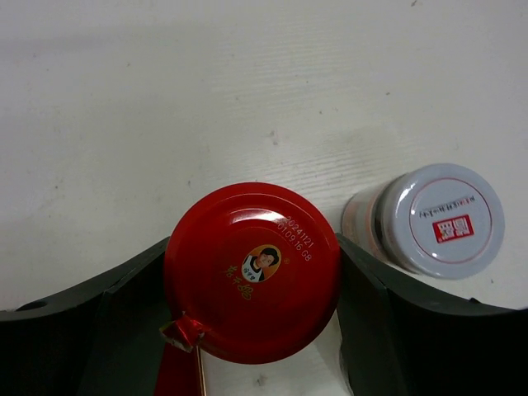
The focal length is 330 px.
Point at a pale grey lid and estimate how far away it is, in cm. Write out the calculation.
Pixel: (442, 216)
Edges: (382, 225), (503, 217)
Apparent size = √((503 - 382)² + (225 - 217)²) = 121 px
Real size ≈ 6.2 cm
Distance = focal length · real size / apparent size = 330 · 6.2 / 121 = 16.9 cm
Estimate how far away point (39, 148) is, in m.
0.253
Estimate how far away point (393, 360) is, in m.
0.077
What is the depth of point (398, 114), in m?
0.273
